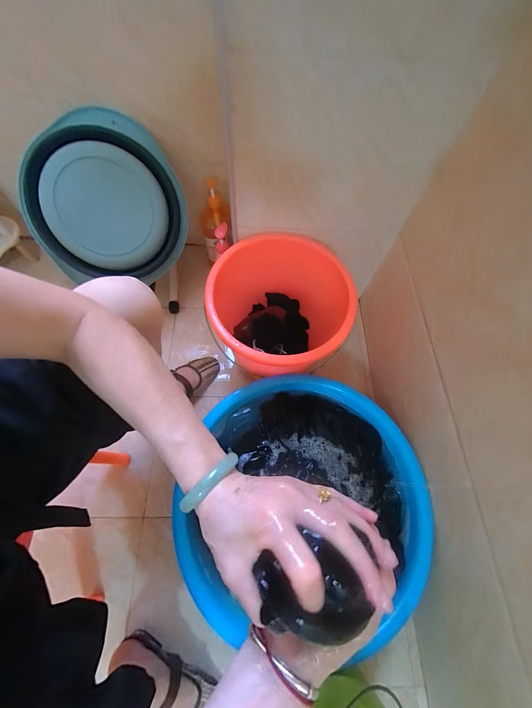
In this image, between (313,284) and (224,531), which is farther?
(313,284)

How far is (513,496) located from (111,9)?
3.322ft

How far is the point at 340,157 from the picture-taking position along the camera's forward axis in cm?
53.7

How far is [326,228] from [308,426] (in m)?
0.47

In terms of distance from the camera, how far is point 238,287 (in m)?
0.76

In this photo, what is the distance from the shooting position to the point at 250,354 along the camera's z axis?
501 mm

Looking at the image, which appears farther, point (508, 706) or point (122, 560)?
point (122, 560)

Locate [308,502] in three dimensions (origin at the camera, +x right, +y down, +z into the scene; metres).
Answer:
(0.033, 0.114, 0.205)

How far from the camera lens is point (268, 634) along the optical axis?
0.709 feet

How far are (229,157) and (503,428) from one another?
656 mm

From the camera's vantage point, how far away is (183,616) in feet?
1.88

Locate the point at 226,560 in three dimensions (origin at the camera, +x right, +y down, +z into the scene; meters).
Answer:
(-0.030, 0.155, 0.201)

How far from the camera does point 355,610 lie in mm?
177

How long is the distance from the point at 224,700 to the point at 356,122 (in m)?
0.76

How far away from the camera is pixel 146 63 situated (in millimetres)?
539

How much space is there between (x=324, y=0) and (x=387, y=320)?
65.9 centimetres

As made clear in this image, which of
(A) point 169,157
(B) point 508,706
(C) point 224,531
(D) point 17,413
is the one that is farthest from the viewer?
(A) point 169,157

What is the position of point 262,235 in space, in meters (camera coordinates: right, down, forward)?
(-0.008, -0.273, 0.614)

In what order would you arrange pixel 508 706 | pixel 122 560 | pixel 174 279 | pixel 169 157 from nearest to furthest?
pixel 508 706, pixel 122 560, pixel 169 157, pixel 174 279

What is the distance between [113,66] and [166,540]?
103.9cm

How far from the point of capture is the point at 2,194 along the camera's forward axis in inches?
30.92

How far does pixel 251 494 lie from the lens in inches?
8.49

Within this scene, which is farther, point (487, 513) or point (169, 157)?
point (169, 157)
